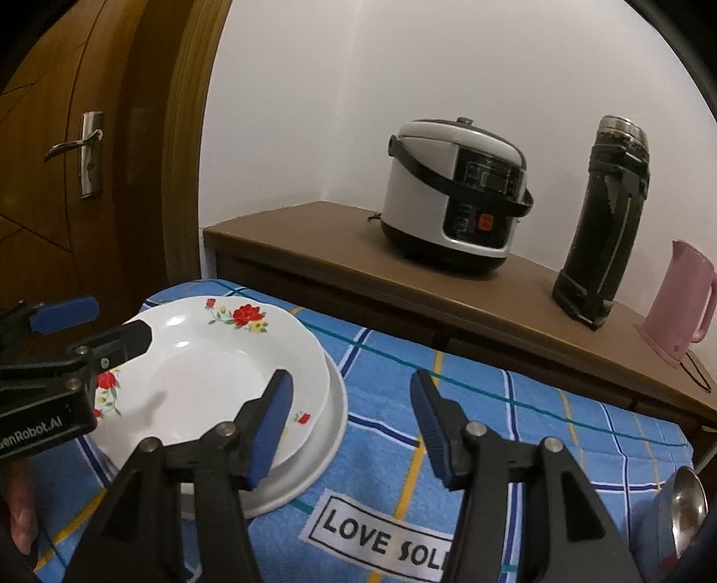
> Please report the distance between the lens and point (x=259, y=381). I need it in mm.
approx. 192 millimetres
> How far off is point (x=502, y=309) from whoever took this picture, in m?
approx. 0.285 metres
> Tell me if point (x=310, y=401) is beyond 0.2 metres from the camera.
nope
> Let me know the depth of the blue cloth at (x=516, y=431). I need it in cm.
approx. 18.6 centimetres
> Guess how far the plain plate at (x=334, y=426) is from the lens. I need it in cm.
approx. 17.5 centimetres
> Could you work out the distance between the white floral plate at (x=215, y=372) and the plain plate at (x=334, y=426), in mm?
approx. 102 millimetres
